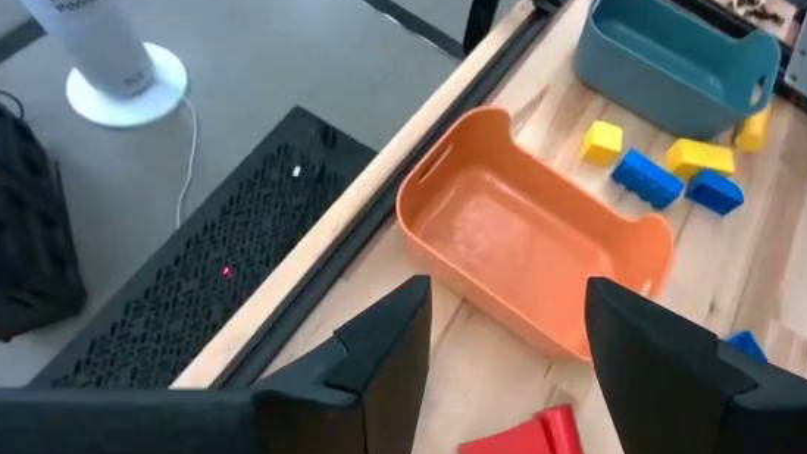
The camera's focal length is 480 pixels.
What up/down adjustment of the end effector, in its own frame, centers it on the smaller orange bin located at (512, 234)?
Down: 11.6 cm.
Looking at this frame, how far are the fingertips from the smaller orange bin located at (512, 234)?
33.5 cm.
